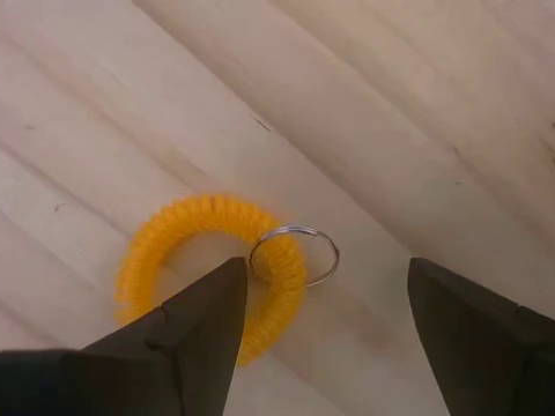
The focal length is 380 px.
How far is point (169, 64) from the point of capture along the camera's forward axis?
0.116 meters

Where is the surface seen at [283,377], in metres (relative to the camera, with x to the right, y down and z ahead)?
(0.002, 0.054, 0.120)

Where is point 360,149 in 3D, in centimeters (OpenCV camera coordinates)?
(2.6, -1.9, 11.8)

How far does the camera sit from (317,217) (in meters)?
0.118

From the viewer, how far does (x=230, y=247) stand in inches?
4.63

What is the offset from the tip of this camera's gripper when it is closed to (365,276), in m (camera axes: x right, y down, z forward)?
(0.013, 0.003, 0.011)

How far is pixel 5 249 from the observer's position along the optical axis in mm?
116

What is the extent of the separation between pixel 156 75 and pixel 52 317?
0.265 ft

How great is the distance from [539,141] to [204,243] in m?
0.114

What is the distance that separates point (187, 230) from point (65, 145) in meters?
0.045

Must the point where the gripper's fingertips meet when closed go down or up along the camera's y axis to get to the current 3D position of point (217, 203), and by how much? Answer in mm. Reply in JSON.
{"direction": "up", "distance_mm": 20}

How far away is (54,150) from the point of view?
11.6 centimetres

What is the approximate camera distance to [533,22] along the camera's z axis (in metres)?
0.118

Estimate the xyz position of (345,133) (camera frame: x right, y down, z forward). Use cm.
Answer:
(2.1, -2.4, 11.8)

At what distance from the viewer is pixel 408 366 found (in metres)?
0.120

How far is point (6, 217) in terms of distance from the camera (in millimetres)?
116

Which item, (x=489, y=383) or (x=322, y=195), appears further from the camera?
(x=322, y=195)

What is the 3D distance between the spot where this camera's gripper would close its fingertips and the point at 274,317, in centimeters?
2.2

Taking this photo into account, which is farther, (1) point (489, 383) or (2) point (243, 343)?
(2) point (243, 343)

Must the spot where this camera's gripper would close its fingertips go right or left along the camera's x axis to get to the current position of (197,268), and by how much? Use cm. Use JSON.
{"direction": "left", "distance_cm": 4.1}

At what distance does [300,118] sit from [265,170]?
0.020 metres

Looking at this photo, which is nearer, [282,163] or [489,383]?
[489,383]

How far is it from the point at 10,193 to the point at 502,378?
0.136 metres

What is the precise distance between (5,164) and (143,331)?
0.085m

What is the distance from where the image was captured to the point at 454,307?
0.258 feet
